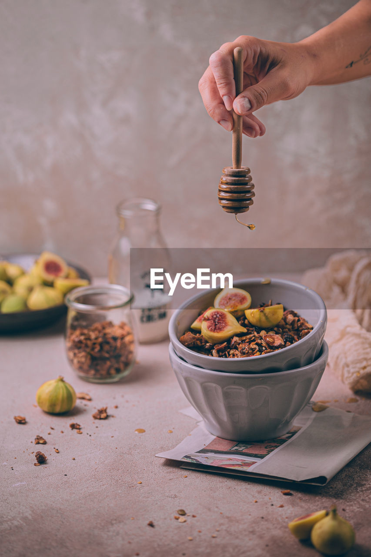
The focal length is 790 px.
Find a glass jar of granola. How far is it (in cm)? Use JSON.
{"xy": [100, 332], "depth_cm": 85.0}
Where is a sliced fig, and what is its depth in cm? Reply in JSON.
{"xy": [219, 326], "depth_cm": 70.8}
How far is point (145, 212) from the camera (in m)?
0.952
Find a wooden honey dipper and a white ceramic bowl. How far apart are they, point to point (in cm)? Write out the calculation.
Wooden honey dipper: at (236, 175), depth ≈ 64.9 cm
White ceramic bowl: at (248, 397), depth ≈ 66.7 cm
Offset across the image ≈ 18.5 cm
Depth offset = 66.7 − 64.9 = 1.8 cm
Straight-line distance = √(offset across the image² + depth offset²) = √(18.5² + 1.8²) = 18.6 cm
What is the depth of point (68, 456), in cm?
70.9
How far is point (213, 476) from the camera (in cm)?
67.4
